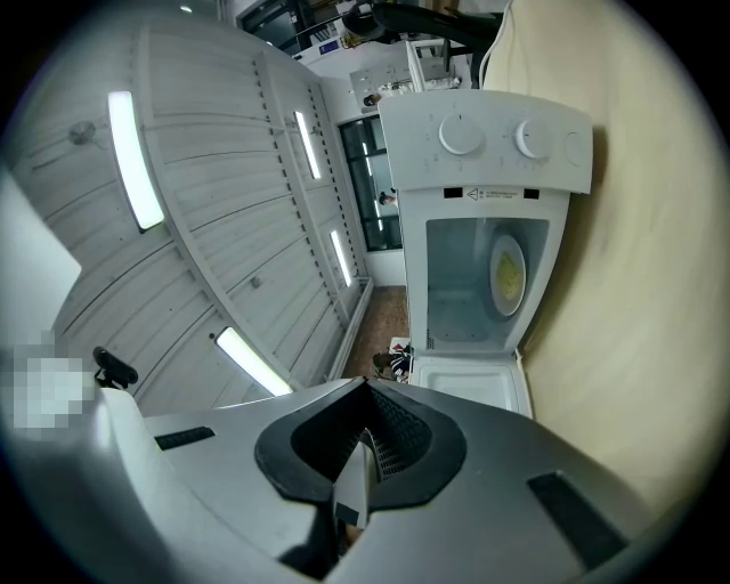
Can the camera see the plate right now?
Yes.
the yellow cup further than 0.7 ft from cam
This photo doesn't show any yellow cup.
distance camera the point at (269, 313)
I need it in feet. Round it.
7 ft.
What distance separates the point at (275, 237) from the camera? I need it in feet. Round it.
7 ft.
